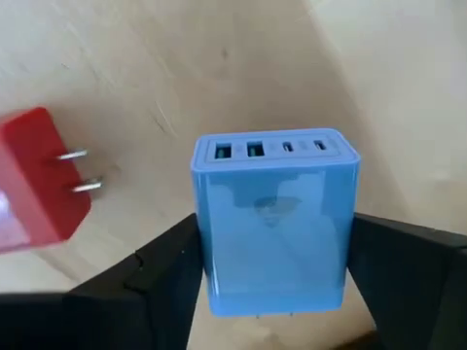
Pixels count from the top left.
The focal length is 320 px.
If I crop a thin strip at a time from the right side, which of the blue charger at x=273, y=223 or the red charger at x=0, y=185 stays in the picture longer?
the red charger
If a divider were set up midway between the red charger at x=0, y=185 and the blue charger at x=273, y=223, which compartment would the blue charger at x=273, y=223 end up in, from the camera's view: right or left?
right
